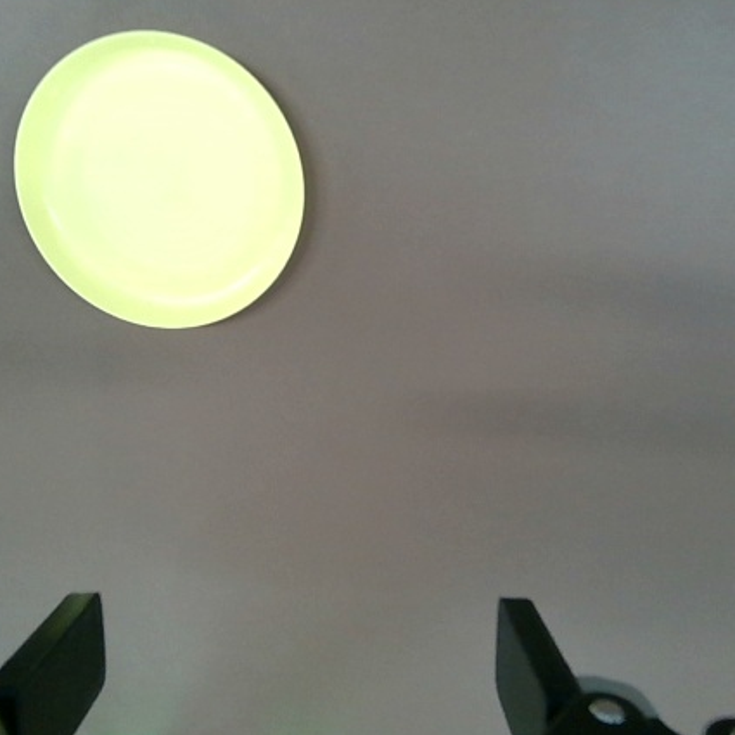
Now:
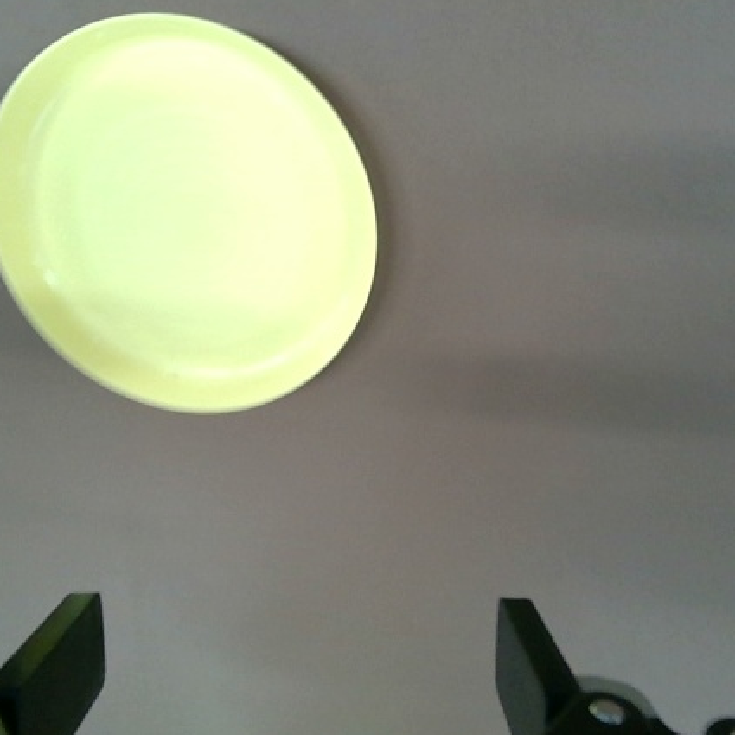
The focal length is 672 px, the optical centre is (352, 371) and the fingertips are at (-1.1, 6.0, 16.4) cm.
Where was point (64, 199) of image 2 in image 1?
[72, 163]
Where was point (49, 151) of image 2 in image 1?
[64, 128]
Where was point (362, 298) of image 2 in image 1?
[287, 252]
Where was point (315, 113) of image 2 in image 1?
[266, 112]
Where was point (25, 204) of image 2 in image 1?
[42, 165]
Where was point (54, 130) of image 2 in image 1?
[69, 113]
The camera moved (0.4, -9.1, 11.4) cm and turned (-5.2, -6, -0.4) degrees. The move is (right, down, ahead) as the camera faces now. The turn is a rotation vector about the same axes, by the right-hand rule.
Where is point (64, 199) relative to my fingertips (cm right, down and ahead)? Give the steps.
In image 1: (72, 163)
Lens distortion: small
With the camera's turn undone = (72, 163) rotated by (5.2, 6, 0.4) degrees = (146, 102)
Shift in y = 102 - 199 = -97 px
Pixels from centre = 102 - 371 = -269 px
Depth = (focal length · move down - pixels from centre · move ahead) / shift = (672 · (-9.1) - (-269) · 11.4) / (-97) = (-6115.2 - (-3066.6)) / (-97) = -3048.6 / (-97) = 31.4 cm
Right of the camera = (x - centre x) · depth / focal length = (64 - 352) · 31.4 / 672 = -13.5 cm
Down from the camera = (y - centre y) · depth / focal length = (199 - 371) · 31.4 / 672 = -8.0 cm
From the fingertips = (right, down, depth) - fingertips = (-13.5, -8.0, 31.4) - (-1.1, 6.0, 16.4) = (-12.4, -14.0, 15.0) cm
Between the fingers? no
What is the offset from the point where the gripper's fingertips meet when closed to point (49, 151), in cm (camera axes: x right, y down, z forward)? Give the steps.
In image 1: (64, 128)
Lens distortion: small
With the camera's turn undone = (64, 128) rotated by (5.2, 6, 0.4) degrees = (137, 66)
Shift in x = 137 - 49 = 88 px
Pixels from centre = 137 - 352 = -215 px
Depth = (focal length · move right - pixels from centre · move ahead) / shift = (672 · 0.4 - (-215) · 11.4) / 88 = (268.8 - (-2451)) / 88 = 2719.8 / 88 = 30.9 cm
Right of the camera ≈ -14.1 cm
Down from the camera ≈ -10.2 cm
From the fingertips = (right, down, depth) - fingertips = (-14.1, -10.2, 30.9) - (-1.1, 6.0, 16.4) = (-13.0, -16.2, 14.5) cm
Between the fingers? no
